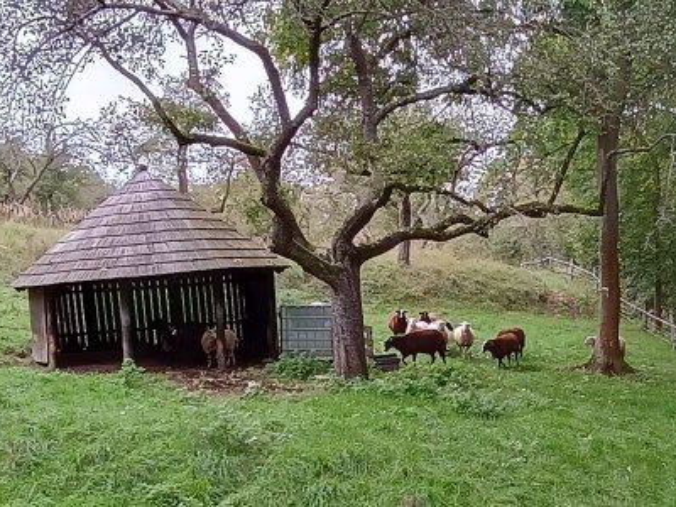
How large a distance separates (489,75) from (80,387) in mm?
6033

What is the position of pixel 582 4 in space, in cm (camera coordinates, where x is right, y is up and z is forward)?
(337, 345, 1208)

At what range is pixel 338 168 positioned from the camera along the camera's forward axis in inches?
454

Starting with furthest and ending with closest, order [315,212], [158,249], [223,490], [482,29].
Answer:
[315,212] > [158,249] > [482,29] > [223,490]

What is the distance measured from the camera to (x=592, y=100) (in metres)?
10.9

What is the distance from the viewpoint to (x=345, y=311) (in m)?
11.3

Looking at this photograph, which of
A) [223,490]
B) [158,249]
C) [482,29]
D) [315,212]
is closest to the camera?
[223,490]

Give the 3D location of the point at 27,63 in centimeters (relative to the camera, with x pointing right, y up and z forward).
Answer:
(-337, 208, 1012)

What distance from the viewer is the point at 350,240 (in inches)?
450

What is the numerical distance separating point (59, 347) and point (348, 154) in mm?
5604

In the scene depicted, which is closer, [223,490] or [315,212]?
[223,490]

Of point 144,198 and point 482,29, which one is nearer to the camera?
point 482,29

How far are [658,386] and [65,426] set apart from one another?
856 centimetres

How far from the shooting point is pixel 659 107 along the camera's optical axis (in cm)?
1205

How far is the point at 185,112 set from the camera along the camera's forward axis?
1109 centimetres

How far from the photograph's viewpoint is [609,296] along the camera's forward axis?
13.6 metres

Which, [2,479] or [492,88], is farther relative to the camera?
[492,88]

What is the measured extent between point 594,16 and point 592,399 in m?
5.12

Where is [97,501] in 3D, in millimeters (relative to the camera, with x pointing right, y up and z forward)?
(-1711, -1771, 6575)

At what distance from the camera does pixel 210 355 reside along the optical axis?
1281 cm

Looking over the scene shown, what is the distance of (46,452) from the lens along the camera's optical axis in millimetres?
7427

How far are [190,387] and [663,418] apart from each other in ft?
18.5

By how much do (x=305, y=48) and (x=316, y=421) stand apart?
5464 millimetres
